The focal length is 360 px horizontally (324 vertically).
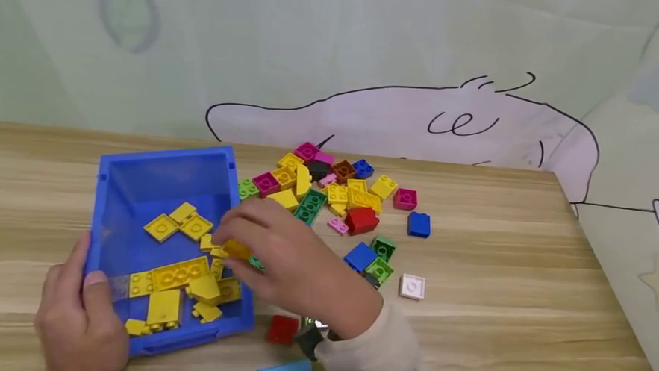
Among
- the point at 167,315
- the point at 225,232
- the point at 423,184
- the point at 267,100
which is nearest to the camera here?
the point at 225,232

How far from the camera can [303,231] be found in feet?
1.02

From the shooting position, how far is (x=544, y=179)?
703mm

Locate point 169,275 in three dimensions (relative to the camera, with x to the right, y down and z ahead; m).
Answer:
(-0.195, 0.122, 0.460)

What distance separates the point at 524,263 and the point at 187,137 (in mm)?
579

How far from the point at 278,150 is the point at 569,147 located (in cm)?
53.1

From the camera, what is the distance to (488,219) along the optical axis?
2.013ft

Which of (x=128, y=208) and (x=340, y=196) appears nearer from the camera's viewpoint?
(x=128, y=208)

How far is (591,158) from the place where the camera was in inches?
24.57

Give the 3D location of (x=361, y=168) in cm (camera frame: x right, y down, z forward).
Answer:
(5.5, -3.1, 61.5)

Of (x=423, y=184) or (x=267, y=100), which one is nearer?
(x=267, y=100)

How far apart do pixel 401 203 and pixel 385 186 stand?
0.04 m

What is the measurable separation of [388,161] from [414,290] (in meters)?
0.25

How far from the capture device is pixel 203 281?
0.43m

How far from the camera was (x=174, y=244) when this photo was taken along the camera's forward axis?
49.1 cm

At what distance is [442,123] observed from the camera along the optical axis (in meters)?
0.59

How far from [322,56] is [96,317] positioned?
15.66 inches

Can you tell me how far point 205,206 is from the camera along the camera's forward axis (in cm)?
53.5

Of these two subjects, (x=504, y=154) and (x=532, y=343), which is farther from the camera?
(x=504, y=154)

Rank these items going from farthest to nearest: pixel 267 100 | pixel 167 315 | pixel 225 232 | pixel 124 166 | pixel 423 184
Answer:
1. pixel 423 184
2. pixel 267 100
3. pixel 124 166
4. pixel 167 315
5. pixel 225 232

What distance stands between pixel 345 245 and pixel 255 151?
0.760ft

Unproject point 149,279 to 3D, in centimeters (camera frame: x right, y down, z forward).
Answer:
(-21.5, 12.4, 45.3)

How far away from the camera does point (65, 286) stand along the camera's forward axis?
1.123 feet
